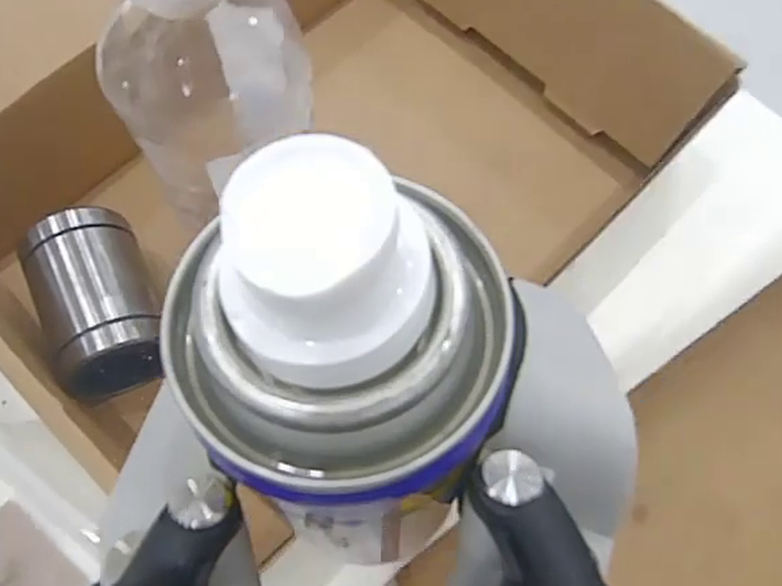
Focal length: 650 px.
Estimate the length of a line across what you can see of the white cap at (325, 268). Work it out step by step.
True size ≈ 2.7 cm
Opposite edges: (325, 134), (325, 388)
Apparent size = 388 − 134 = 254 px
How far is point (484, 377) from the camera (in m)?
0.08
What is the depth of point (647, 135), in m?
0.32
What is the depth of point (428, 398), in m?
0.08
